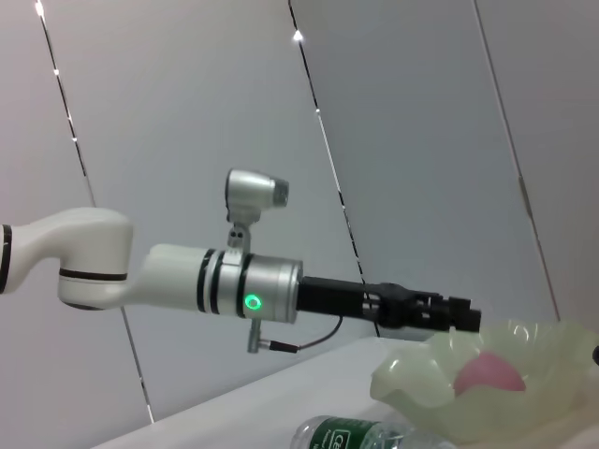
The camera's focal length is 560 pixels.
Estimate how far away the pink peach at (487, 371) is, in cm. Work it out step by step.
Actual size ≈ 5.2 cm
Endpoints: (458, 374), (516, 370)
Size in the image = √((516 − 458)² + (374 − 370)²) = 58 px
Distance = focal length × actual size ÷ size in the image = 560 × 5.2 ÷ 58 = 50.2 cm
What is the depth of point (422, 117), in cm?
75.9
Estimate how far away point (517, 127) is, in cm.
62.7
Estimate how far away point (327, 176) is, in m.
0.991
